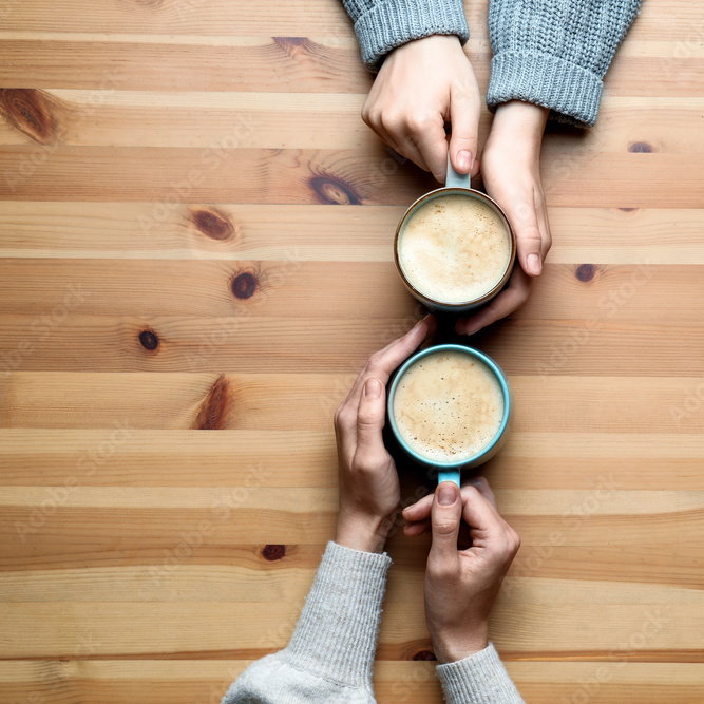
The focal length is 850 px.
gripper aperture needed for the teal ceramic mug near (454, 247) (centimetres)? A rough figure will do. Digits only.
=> 9
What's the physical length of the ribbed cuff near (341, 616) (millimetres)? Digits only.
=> 99
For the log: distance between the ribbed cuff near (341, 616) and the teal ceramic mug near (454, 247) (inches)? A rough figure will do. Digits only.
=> 11
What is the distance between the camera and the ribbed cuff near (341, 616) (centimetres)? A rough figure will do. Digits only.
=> 64
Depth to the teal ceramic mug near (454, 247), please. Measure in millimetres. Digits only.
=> 611
